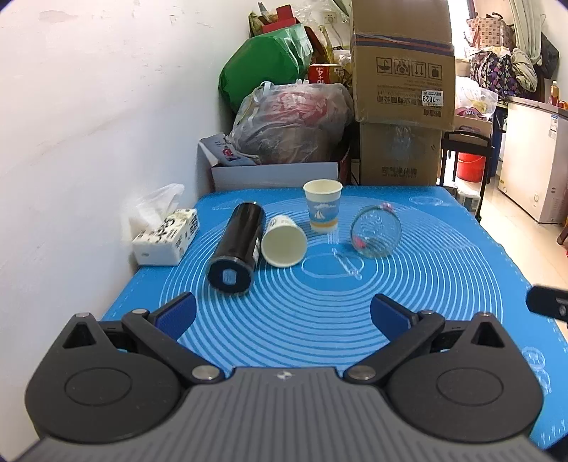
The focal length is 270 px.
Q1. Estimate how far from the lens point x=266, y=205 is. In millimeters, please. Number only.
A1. 630

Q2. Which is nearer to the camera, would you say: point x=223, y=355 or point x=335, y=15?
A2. point x=223, y=355

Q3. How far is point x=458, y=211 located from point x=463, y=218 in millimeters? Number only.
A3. 35

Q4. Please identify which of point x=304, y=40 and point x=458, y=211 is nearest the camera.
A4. point x=458, y=211

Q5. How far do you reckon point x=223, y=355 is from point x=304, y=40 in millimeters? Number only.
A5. 1069

